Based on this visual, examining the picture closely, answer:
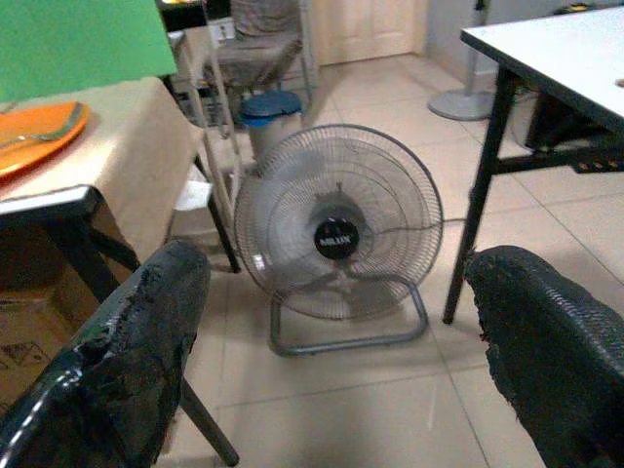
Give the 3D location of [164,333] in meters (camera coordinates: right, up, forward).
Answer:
(-0.027, -0.019, 0.072)

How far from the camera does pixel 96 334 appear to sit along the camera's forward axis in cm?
6.1

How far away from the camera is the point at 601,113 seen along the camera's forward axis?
377 mm

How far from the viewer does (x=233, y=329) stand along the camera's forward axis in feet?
3.508

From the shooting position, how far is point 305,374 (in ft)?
3.048

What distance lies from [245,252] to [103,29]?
477 mm

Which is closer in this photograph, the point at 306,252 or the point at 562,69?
the point at 562,69

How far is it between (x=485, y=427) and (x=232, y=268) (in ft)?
2.606

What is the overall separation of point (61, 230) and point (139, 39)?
32.1 cm

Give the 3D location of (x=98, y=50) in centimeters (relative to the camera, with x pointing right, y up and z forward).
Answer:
(-30.9, 26.5, 57.9)

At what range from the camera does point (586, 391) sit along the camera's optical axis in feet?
0.204

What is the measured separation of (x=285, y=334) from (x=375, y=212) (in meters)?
0.410

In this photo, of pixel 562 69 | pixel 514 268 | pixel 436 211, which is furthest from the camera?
pixel 436 211

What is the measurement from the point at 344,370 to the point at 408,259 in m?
0.298

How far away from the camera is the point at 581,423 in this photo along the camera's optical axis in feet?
0.210

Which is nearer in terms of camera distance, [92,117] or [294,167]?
[92,117]

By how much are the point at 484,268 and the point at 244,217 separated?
30.90 inches

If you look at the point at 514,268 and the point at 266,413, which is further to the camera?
the point at 266,413

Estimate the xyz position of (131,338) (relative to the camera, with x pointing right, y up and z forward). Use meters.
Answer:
(-0.029, -0.017, 0.064)

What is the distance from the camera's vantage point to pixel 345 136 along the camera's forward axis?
794mm

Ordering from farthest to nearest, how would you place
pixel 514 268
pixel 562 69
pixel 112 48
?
pixel 112 48 → pixel 562 69 → pixel 514 268

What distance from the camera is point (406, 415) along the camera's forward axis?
2.750 ft

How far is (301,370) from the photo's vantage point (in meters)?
0.939
